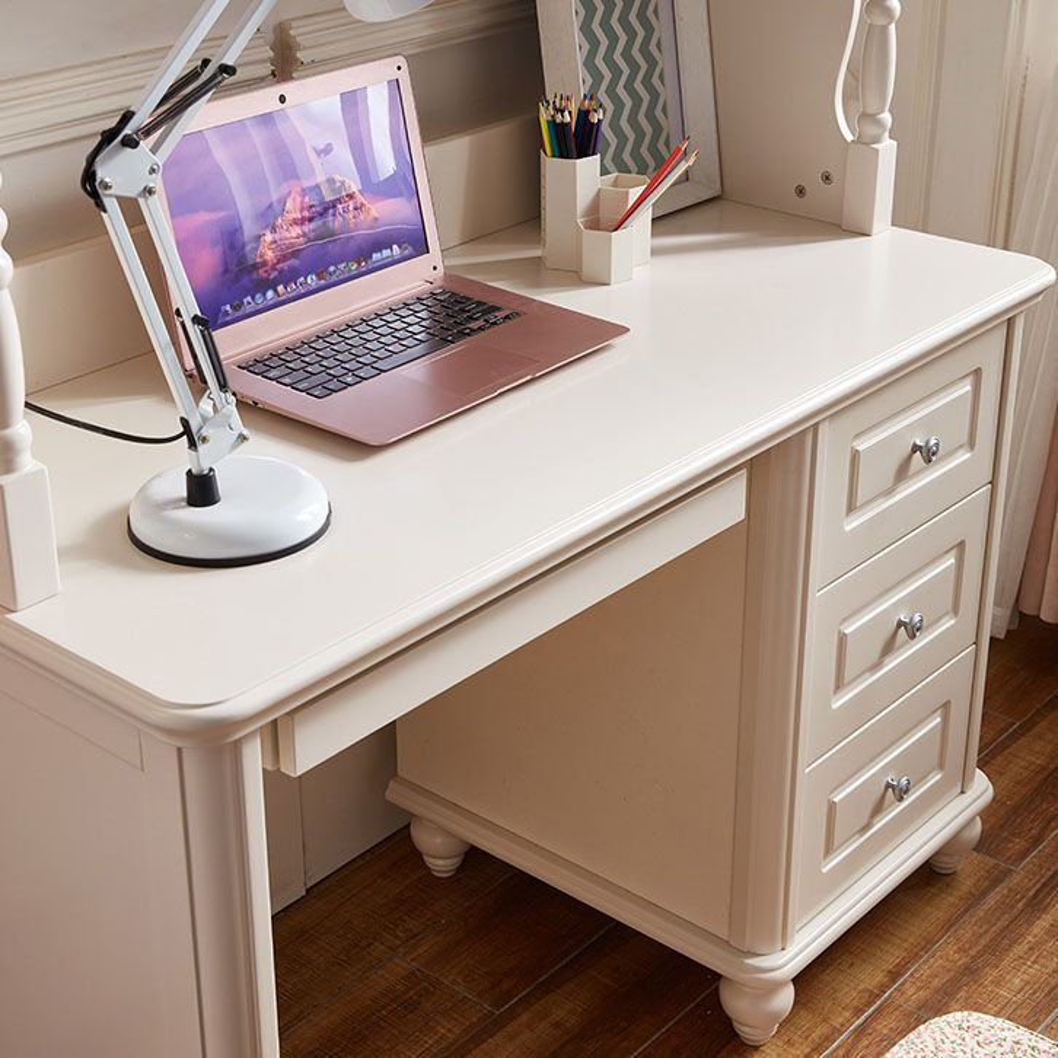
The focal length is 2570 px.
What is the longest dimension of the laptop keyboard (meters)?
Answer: 0.29
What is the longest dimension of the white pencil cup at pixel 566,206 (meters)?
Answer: 0.12
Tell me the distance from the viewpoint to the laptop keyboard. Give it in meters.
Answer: 2.59
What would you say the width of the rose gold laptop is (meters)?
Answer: 0.28
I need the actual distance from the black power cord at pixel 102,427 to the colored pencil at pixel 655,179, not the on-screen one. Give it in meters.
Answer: 0.71
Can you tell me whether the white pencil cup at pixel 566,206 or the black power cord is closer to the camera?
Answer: black power cord
